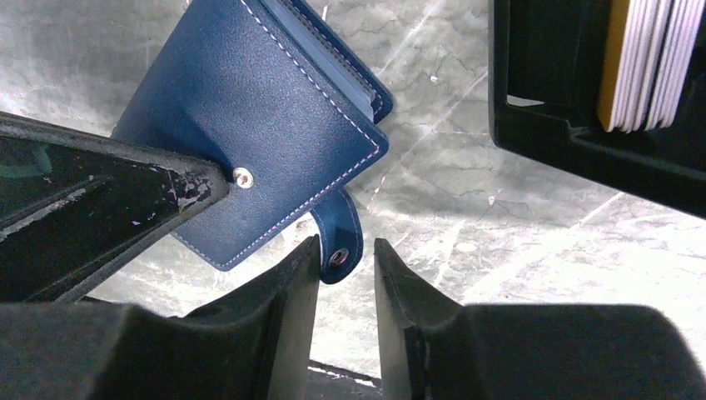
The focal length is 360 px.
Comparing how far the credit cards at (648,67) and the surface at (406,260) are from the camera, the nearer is the credit cards at (648,67).
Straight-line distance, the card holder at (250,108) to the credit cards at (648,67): 0.102 m.
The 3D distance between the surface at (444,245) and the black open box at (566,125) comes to 0.098 m.
